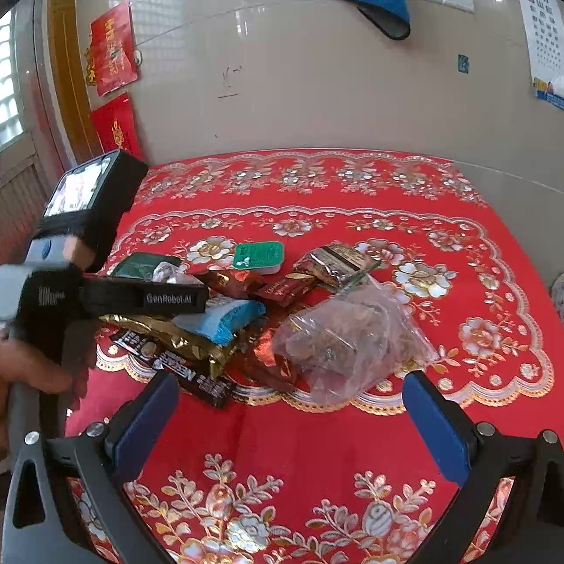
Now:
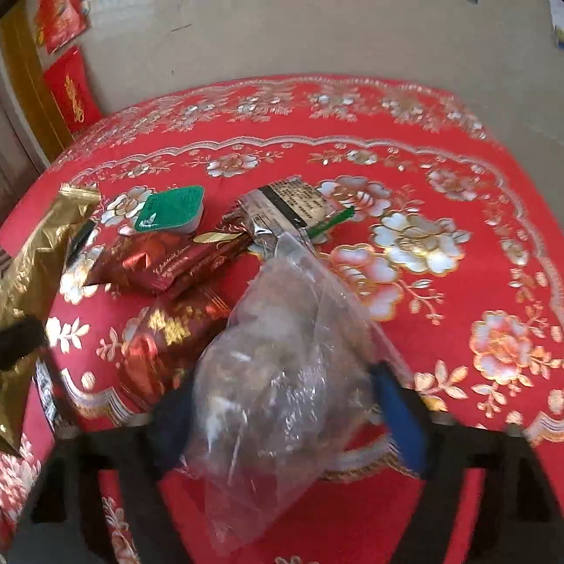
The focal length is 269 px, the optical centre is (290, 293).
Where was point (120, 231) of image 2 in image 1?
[210, 268]
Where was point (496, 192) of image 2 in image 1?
[478, 242]
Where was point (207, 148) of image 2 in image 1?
[268, 212]
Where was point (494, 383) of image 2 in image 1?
[477, 358]
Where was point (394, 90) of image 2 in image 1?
[402, 163]
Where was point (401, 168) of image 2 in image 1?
[409, 231]
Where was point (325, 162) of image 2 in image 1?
[358, 228]
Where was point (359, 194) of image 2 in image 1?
[383, 251]
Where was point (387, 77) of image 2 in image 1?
[395, 149]
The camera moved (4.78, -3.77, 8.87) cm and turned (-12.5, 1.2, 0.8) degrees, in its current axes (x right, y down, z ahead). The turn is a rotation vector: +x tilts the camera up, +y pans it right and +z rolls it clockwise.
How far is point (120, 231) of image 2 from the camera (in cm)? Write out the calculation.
Match in image 1: (210, 268)
Lens distortion: too large to triangulate
Depth ≈ 19.2 cm
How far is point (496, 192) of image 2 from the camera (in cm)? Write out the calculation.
Match in image 1: (478, 242)
Lens distortion: too large to triangulate
Depth ≈ 18.6 cm
